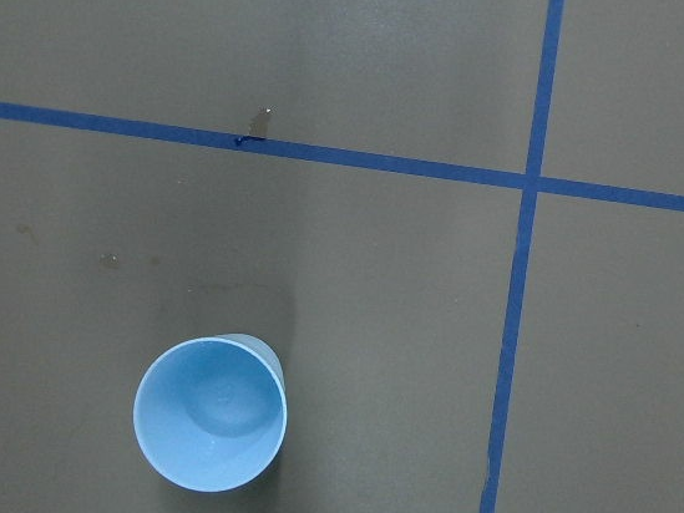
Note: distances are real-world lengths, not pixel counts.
Q1. What's the spatial distance between pixel 558,65 and pixel 375,379? Round it. Spell it out.
A1. twenty-three centimetres

Q2. Looking at this photo, what's the depth of pixel 379,288? Round it. Spell it out.
A2. thirty-seven centimetres

Q3. distance between pixel 252,106 and pixel 537,188? Round it. Spell it out.
A3. nineteen centimetres

Q4. Give me the range from the camera to pixel 627,417. Round it. Spell it out.
A4. thirty-seven centimetres

Q5. Checking: how far is pixel 431,52 from my camera right now? Round it. Spell it out.
A5. thirty-seven centimetres

